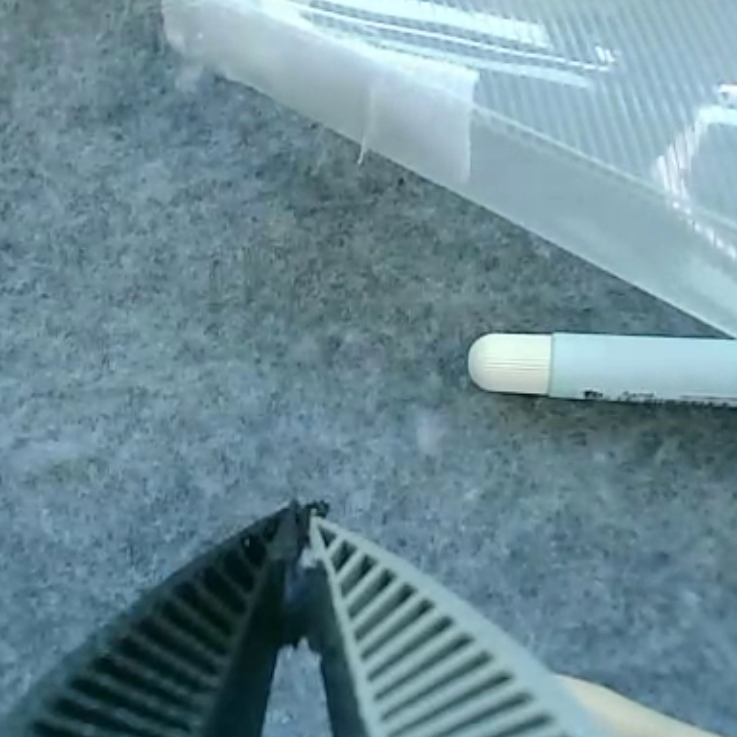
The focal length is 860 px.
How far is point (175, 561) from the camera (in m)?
0.18
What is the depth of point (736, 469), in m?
0.17
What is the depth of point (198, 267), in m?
0.21
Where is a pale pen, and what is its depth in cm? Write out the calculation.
Location: (636, 375)
Endpoints: (668, 401), (671, 338)
Span in pixels = √((671 - 668)² + (401 - 338)²) = 63 px
Physical span ≈ 1.3 cm
Depth = focal length · physical span / span in pixels = 860 · 1.3 / 63 = 17.7 cm
